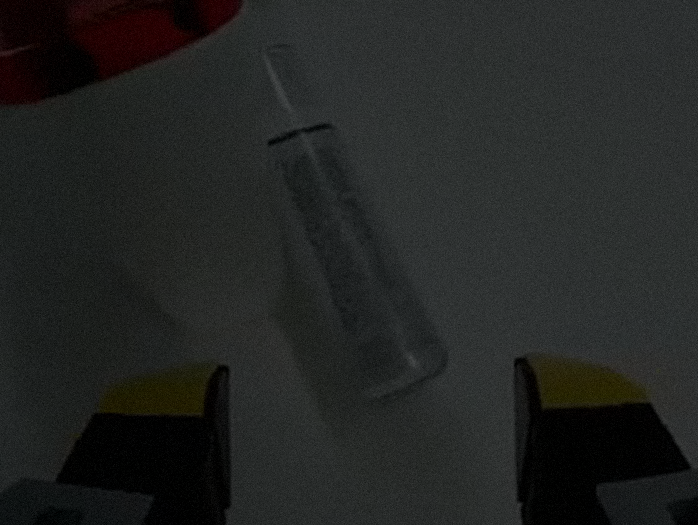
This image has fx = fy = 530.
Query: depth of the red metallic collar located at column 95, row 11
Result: 4.8 cm
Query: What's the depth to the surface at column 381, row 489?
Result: 14.8 cm
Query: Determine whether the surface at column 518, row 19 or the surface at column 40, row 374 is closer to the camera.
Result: the surface at column 40, row 374
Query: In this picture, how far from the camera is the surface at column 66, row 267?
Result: 16.9 cm
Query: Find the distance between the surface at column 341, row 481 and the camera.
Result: 14.9 cm
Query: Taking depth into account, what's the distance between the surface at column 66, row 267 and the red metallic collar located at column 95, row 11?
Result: 14.4 cm
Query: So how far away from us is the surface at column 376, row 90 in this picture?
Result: 20.1 cm
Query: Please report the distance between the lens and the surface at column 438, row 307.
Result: 16.9 cm
